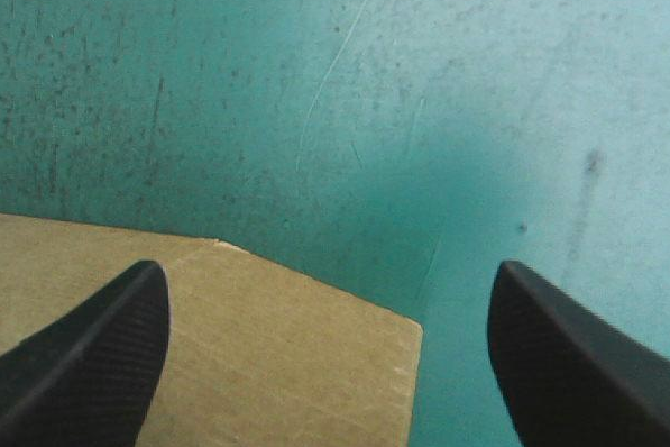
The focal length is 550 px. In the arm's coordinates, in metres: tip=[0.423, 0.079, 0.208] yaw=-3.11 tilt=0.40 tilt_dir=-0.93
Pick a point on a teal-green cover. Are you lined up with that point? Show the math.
Teal-green cover: at (332, 80)
Spot straight below the gripper: (388, 218)
Error right in the picture: about -0.026 m
Error up in the picture: about 0.061 m
Picture right, in the arm's axes = (cos(yaw), sin(yaw)) = (cos(-3.11), sin(-3.11)) = (-1.000, -0.032)
Picture up, in the arm's axes = (-sin(yaw), cos(yaw)) = (0.032, -1.000)
Move = error right * picture right + error up * picture up = -0.026 * (-1.000, -0.032) + 0.061 * (0.032, -1.000) = (0.028, -0.060) m
Target = tip + move = (0.423, 0.079) + (0.028, -0.060) = (0.451, 0.019) m
Distance to move = sqrt(0.028^2 + (-0.060)^2) = 0.066 m
Lined up (within 0.02 m)? 0.066 >= 0.02, so no
